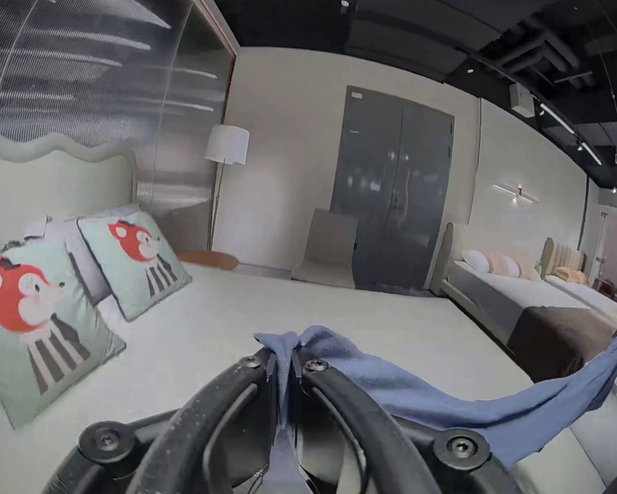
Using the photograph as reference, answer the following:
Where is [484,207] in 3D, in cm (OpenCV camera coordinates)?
(242.2, -54.8, 269.0)

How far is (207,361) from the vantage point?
56.4 cm

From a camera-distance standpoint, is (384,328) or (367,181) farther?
(367,181)

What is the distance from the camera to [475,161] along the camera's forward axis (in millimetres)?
2574

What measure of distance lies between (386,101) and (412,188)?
3.623 feet

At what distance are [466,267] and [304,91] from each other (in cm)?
276.4

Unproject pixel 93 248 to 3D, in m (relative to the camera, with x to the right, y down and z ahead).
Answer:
(-0.738, 0.003, 0.595)

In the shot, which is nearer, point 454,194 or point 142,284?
point 142,284

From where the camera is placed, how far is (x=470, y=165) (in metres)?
2.592

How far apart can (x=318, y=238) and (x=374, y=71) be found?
2244 mm

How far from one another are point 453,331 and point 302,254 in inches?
81.84

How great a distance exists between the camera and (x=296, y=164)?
2.601 meters

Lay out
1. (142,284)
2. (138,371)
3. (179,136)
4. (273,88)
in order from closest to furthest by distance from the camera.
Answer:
(138,371), (142,284), (179,136), (273,88)

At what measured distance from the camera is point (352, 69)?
2.335 m

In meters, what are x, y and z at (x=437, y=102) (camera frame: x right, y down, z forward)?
(1.679, -1.838, 2.411)

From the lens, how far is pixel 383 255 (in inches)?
113.52

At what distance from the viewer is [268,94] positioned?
94.77 inches

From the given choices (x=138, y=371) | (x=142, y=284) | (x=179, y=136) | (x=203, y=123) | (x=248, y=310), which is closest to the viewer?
(x=138, y=371)

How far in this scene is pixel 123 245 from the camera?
0.688 meters

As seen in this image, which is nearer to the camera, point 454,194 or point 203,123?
point 203,123

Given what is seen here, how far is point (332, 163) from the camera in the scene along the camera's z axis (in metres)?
2.609

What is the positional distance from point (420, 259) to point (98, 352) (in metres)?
3.192

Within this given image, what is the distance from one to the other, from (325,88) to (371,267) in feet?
7.363
